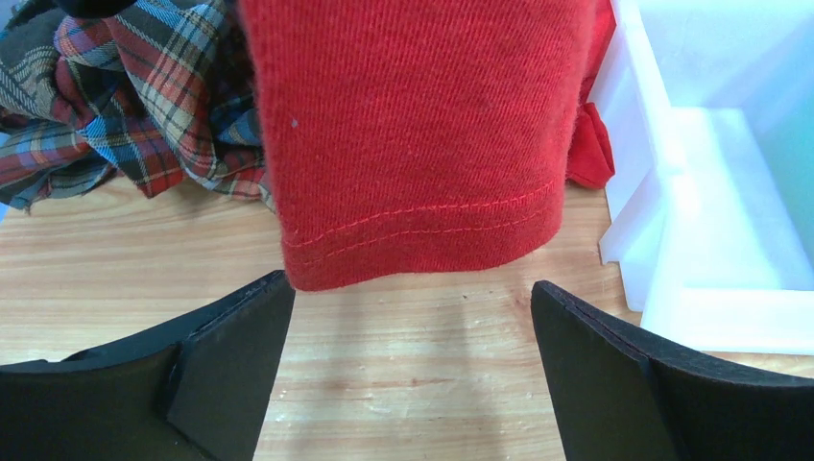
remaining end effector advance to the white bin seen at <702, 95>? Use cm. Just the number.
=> 16.0
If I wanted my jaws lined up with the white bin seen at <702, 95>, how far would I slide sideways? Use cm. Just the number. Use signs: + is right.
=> 18.3
